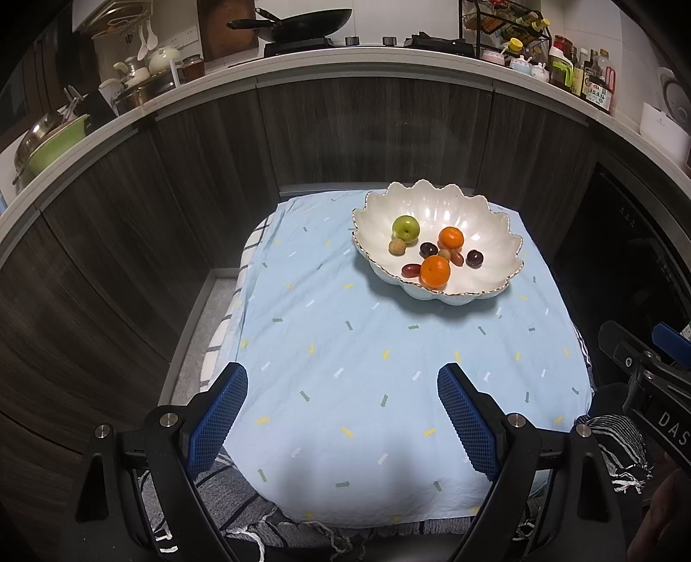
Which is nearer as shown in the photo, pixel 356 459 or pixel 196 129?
pixel 356 459

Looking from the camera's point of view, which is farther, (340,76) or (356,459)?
(340,76)

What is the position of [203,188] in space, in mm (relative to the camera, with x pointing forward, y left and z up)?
(728, 450, 343)

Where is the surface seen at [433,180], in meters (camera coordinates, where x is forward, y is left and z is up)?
(0.677, -0.259, 0.323)

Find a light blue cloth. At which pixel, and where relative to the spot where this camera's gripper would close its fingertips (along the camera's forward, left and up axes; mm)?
(345, 346), offset (215, -4, -33)

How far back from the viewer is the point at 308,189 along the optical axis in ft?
2.391

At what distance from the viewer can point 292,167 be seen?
0.679 m

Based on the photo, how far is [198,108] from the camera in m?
0.513

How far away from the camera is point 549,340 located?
0.313m

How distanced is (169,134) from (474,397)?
0.902 m

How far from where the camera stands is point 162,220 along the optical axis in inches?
27.32

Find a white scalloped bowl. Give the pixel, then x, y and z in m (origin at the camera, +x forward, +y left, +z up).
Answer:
[487,215], at (0.430, -0.273, 0.147)

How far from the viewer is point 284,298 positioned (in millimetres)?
396

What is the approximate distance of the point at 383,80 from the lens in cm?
46.9

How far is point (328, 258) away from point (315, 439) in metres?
0.285

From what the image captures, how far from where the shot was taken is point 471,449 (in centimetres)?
7.2

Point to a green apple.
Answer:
(405, 228)

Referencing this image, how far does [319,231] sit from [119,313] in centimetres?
59.2

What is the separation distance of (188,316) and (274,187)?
573mm

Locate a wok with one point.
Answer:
(294,23)

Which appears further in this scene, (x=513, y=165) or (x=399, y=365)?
(x=513, y=165)
